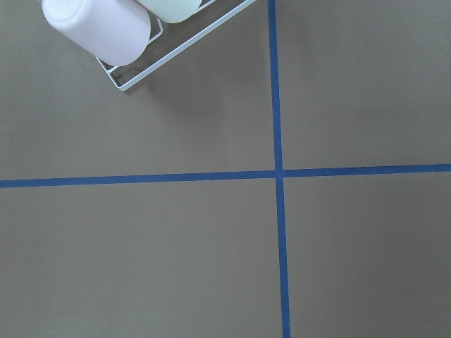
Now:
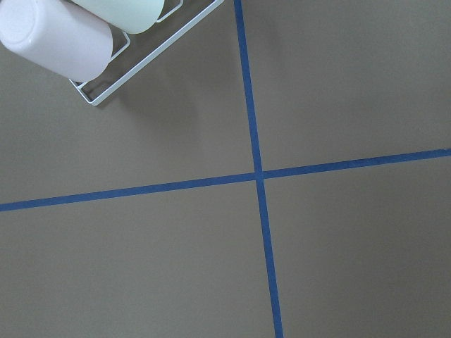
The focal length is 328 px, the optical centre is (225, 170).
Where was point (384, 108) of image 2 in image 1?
[407, 118]
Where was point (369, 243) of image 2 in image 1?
[382, 249]
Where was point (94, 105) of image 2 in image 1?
[122, 91]
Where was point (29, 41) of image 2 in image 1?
[74, 20]
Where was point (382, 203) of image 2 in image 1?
[398, 211]
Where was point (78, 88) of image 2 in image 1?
[108, 72]
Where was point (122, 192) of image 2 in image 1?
[142, 179]
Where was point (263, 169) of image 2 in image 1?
[284, 168]
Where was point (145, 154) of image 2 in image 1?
[168, 143]
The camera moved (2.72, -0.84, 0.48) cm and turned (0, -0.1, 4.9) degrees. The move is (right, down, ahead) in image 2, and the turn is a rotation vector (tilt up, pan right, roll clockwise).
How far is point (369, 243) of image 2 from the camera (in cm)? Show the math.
Match in image 1: (382, 249)
Lens distortion: small
Without the rotation = (382, 249) rotated by (0, 0.1, -4.9) degrees = (389, 235)
Parallax in x = 389 - 369 = 20 px
Pixels from centre = 389 - 225 = 164 px
Depth = (focal length × move right - pixels from centre × move ahead) / parallax = (328 × 2.72 - 164 × 0.48) / 20 = (892.16 - 78.72) / 20 = 813.44 / 20 = 40.7 cm
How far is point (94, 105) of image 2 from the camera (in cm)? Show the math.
Match in image 1: (122, 91)
Lens distortion: small
Without the rotation = (122, 91) rotated by (0, 0.1, -4.9) degrees = (116, 100)
Parallax in x = 116 - 94 = 22 px
Pixels from centre = 116 - 225 = -109 px
Depth = (focal length × move right - pixels from centre × move ahead) / parallax = (328 × 2.72 - (-109) × 0.48) / 22 = (892.16 - (-52.32)) / 22 = 944.48 / 22 = 42.9 cm
